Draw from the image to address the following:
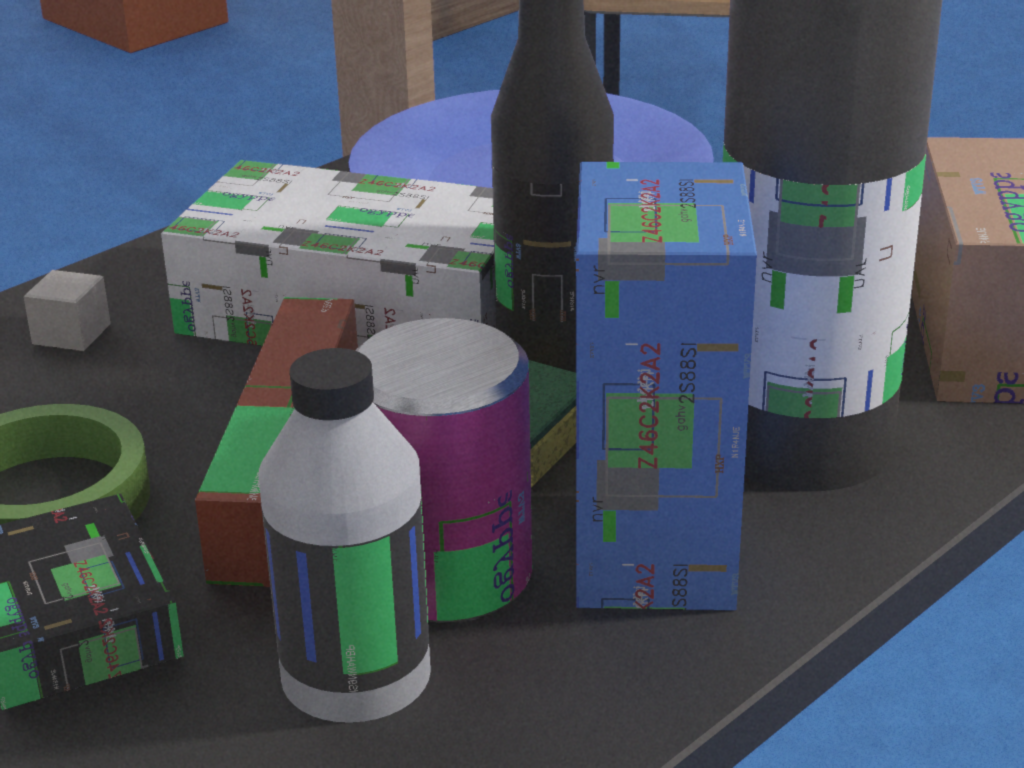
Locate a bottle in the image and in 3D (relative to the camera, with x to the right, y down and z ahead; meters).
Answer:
(345, 547), at (-0.061, 0.060, 0.644)

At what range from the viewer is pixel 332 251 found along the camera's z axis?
35.58 inches

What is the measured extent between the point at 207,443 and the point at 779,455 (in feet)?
0.910

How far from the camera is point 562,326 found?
881mm

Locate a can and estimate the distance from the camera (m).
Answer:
(463, 456), 0.692 m

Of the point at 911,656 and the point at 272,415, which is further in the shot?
the point at 911,656

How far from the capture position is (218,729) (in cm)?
68.5

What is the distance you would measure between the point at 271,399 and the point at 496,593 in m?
0.152

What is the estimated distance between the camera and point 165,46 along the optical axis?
12.091 feet

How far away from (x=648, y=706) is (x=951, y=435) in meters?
0.251

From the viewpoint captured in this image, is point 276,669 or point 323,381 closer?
point 323,381

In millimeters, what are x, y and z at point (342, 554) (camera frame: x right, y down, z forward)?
(-62, 63, 645)

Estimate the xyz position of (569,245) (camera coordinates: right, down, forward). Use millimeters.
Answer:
(28, -68, 859)

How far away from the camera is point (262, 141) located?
3.236 metres

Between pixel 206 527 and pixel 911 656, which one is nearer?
pixel 206 527

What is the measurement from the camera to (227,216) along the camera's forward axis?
3.092 ft

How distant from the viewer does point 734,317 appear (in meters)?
0.670

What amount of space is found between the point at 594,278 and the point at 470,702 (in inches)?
6.89

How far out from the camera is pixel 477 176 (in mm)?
1122
